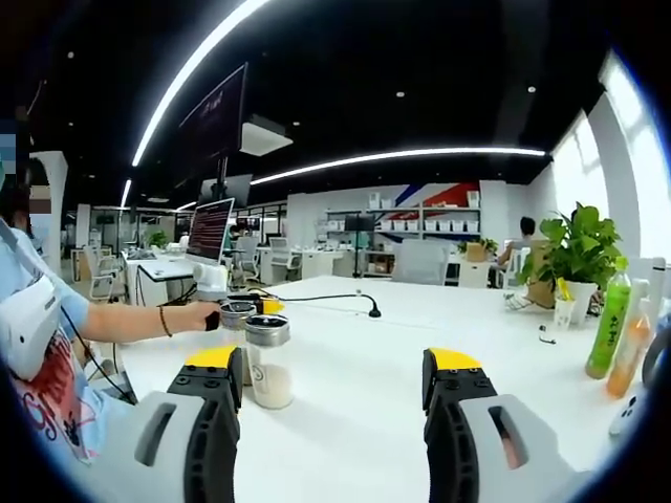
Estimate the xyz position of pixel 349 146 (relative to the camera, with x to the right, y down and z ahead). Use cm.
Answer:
(28.7, -186.3, 362.9)

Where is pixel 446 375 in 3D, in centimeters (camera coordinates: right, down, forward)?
(5.0, 5.5, 7.7)

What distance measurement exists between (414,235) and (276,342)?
5.09 meters

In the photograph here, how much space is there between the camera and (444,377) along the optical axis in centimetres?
7.6

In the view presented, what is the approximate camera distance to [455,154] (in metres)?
3.73

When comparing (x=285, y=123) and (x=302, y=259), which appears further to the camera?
(x=302, y=259)

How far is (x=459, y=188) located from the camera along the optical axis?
436.2cm

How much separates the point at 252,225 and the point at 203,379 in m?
5.61

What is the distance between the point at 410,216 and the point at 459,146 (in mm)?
2288

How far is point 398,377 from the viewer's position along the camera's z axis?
0.30 m

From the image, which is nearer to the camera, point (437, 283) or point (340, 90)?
point (437, 283)

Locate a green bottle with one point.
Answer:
[610,320]

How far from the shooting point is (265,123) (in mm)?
2584

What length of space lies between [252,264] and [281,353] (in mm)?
2807

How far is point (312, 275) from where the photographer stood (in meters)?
3.71

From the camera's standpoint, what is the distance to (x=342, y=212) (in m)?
5.51

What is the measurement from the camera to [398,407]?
23.1 cm

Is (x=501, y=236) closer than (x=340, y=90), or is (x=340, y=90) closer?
(x=340, y=90)
